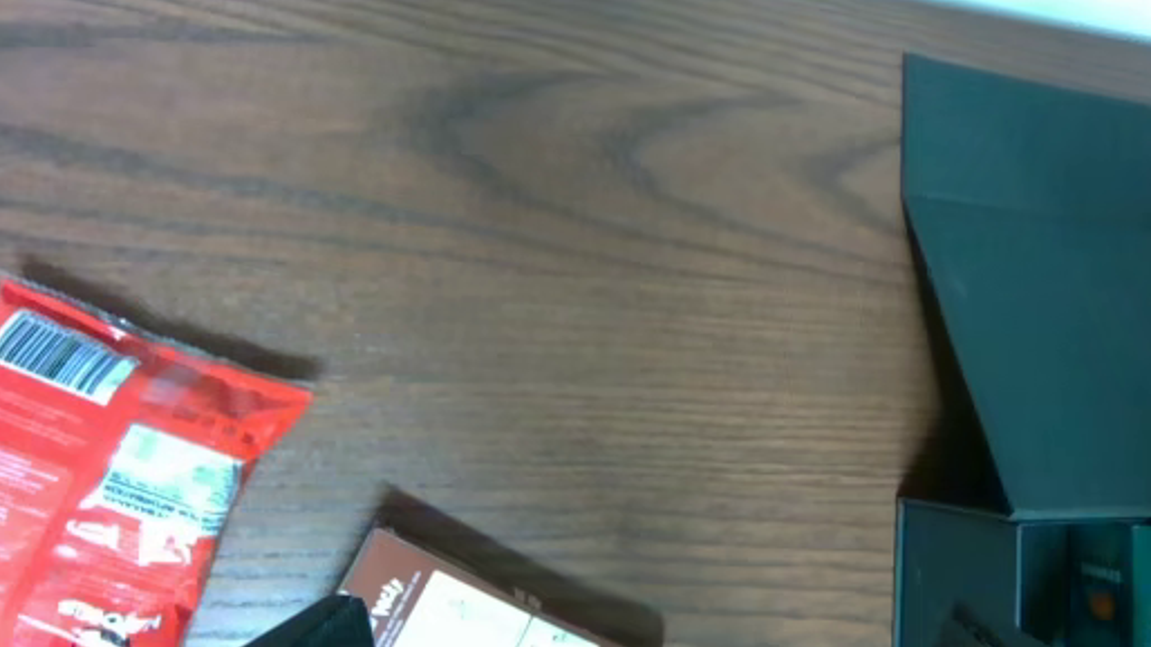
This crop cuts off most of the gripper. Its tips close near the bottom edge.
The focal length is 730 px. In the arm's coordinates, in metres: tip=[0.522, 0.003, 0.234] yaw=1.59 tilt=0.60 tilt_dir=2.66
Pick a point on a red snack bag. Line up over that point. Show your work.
Red snack bag: at (99, 435)
Spot straight below the gripper: (474, 485)
Gap right in the image ≈ -0.134 m
Gap up in the image ≈ 0.022 m
Image right, in the arm's axes = (cos(yaw), sin(yaw)) = (cos(1.59), sin(1.59)) = (-0.019, 1.000)
Image up, in the arm's axes = (-sin(yaw), cos(yaw)) = (-1.000, -0.019)
Move = gap right · image right + gap up · image up = -0.134 · (-0.019, 1.000) + 0.022 · (-1.000, -0.019) = (-0.019, -0.134) m
Goal = tip + move = (0.522, 0.003) + (-0.019, -0.134) = (0.503, -0.131) m
Distance to move = √((-0.019)² + (-0.134)²) = 0.135 m
Lined up to begin with (within 0.02 m)? 0.135 ≥ 0.02, so no
